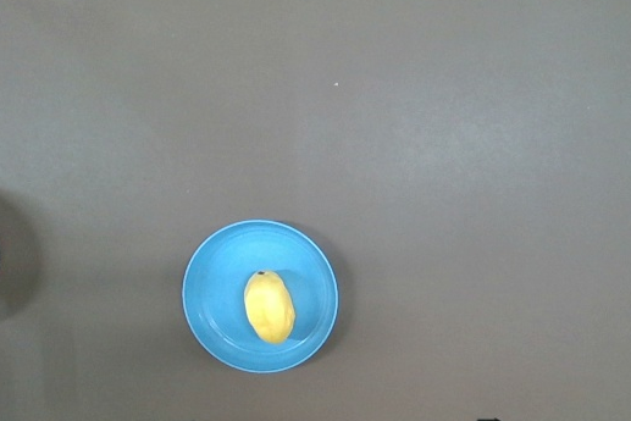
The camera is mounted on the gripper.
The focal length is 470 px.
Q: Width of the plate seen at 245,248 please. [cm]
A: Roughly 19.6 cm.
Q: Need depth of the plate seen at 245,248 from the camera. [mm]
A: That's 601 mm.
